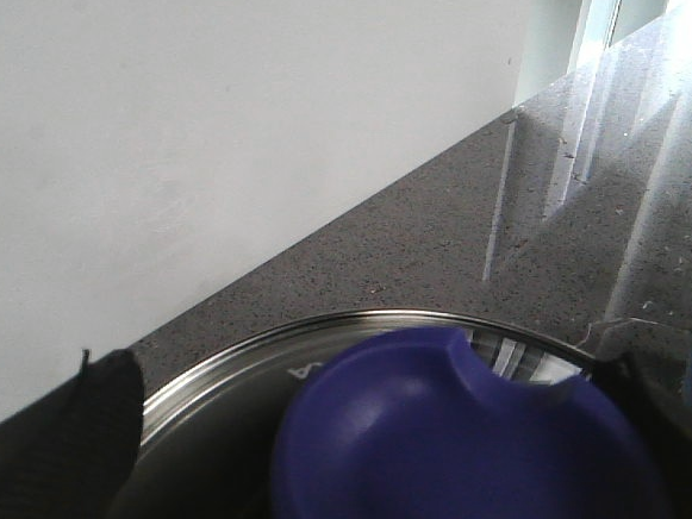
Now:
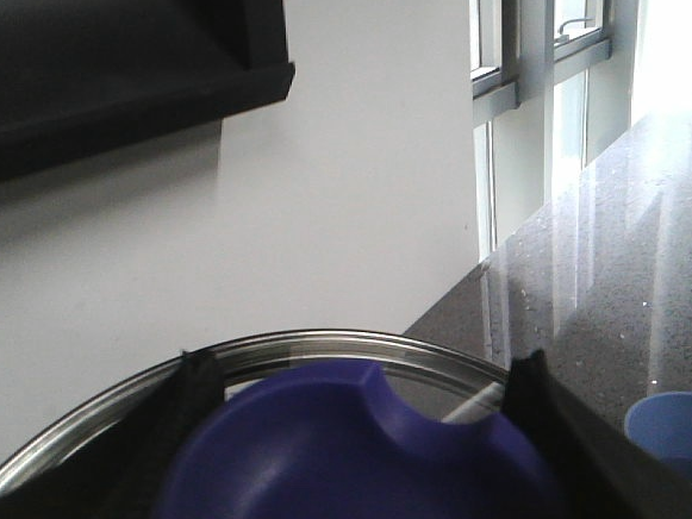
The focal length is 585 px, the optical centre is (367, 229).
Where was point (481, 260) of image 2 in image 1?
[516, 103]
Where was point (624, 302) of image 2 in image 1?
[671, 162]
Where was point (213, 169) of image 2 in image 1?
out of view
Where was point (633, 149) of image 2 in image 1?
[682, 24]
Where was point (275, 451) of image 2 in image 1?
moved
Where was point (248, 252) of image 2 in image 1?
[284, 1]
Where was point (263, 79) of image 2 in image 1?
out of view
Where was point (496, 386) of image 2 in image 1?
moved
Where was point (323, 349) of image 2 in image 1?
moved
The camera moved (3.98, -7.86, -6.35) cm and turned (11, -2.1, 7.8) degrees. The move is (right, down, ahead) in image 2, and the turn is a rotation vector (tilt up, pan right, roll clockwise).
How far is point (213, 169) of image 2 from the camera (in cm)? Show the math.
Same point in image 1: out of view, so can't triangulate
Estimated depth ~ 41.0 cm
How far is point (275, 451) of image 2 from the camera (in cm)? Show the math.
Same point in image 1: it moved, so can't triangulate
Estimated depth ~ 9.7 cm
